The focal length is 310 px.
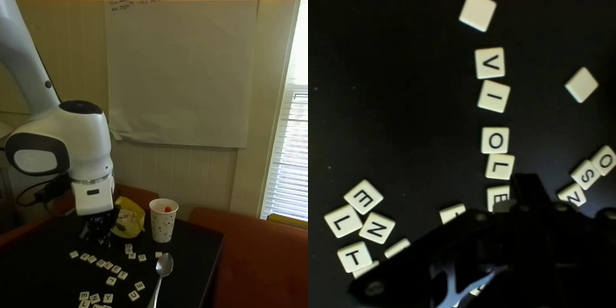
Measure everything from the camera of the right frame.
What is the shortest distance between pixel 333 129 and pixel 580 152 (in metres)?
0.182

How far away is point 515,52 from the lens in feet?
0.709

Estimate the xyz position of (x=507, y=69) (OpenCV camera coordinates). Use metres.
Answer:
(0.032, -0.059, 0.218)

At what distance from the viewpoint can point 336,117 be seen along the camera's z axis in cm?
20.3

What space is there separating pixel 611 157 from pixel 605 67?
2.84 inches

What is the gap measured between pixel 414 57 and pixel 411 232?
4.94 inches

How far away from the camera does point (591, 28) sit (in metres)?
0.223

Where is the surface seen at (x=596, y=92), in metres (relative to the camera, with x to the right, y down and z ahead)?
(0.103, -0.047, 0.237)

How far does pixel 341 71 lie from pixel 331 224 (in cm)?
10.4

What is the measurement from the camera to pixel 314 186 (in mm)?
211

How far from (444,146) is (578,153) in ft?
0.354

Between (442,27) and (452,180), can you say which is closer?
(442,27)

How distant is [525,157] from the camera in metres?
0.239

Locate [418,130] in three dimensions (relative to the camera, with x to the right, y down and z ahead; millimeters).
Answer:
(-29, -16, 216)

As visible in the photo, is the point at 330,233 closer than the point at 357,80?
No

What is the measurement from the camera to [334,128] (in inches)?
8.05

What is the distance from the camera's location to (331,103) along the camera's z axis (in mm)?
200

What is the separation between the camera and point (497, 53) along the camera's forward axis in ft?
0.698

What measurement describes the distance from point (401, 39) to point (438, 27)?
25mm

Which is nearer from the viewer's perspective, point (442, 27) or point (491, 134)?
point (442, 27)

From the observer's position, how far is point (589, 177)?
253 mm
